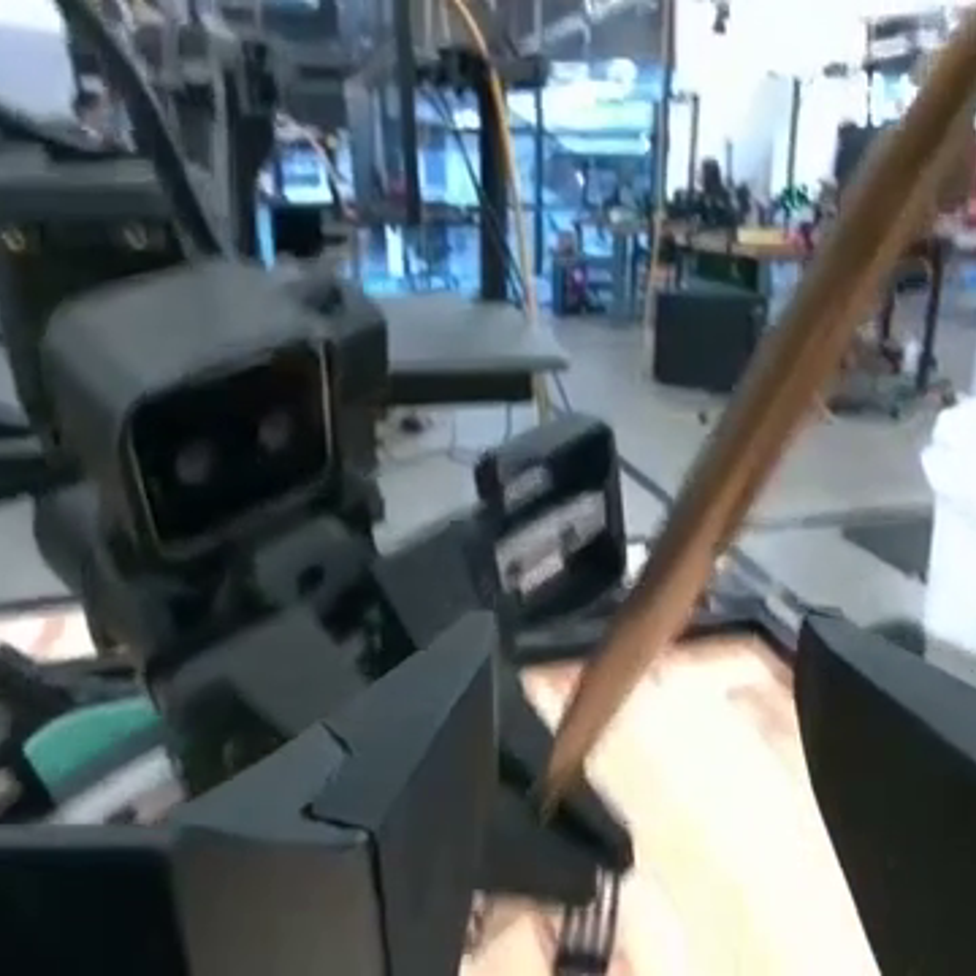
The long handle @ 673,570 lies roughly 14 mm from the fingertips.
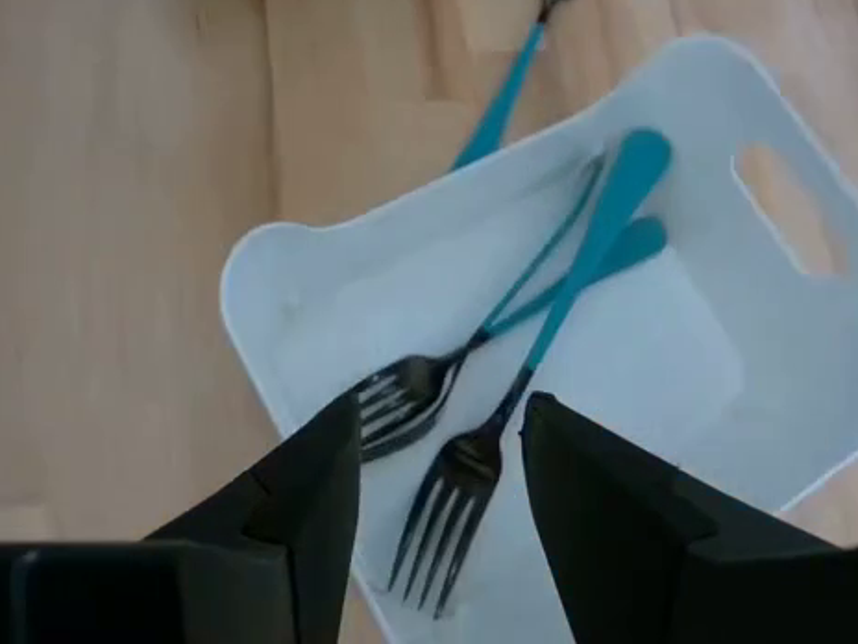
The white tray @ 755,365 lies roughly 201 mm from the fingertips.
